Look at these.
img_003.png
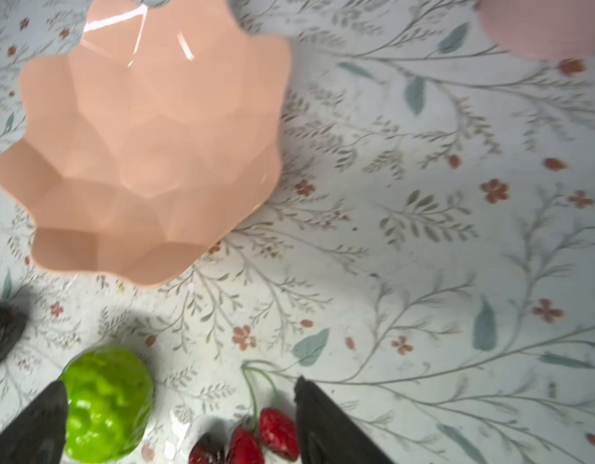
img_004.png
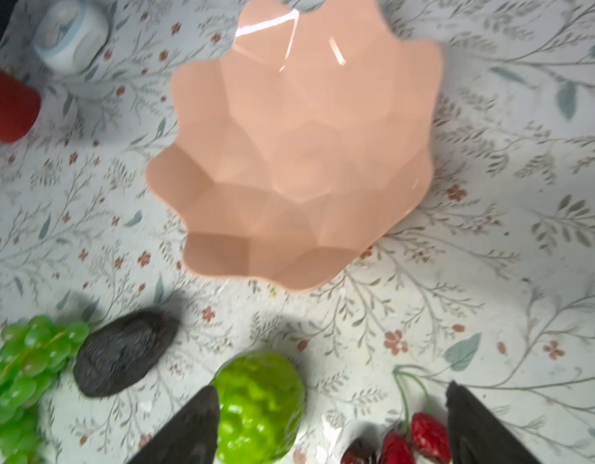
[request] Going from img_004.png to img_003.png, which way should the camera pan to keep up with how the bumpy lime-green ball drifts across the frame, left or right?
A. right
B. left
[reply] B
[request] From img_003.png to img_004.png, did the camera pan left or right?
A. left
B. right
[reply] A
